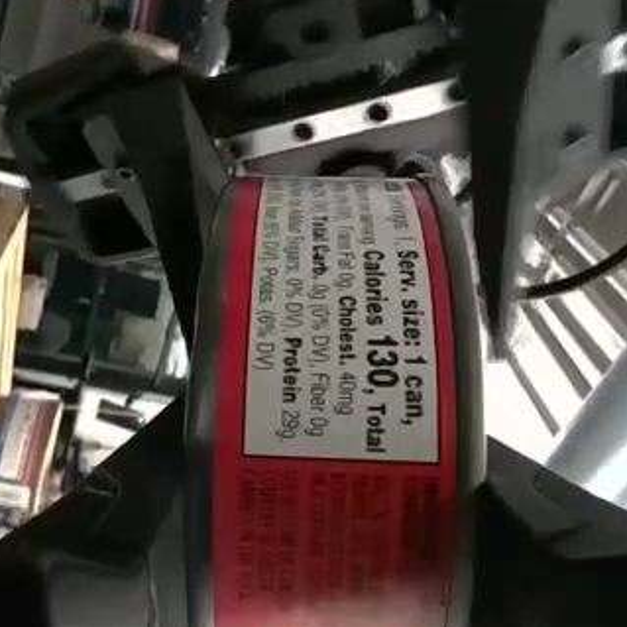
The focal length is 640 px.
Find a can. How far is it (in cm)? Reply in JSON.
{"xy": [337, 364], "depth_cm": 7.7}
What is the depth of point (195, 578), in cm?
7.6
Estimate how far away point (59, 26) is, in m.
0.403
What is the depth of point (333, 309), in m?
0.081
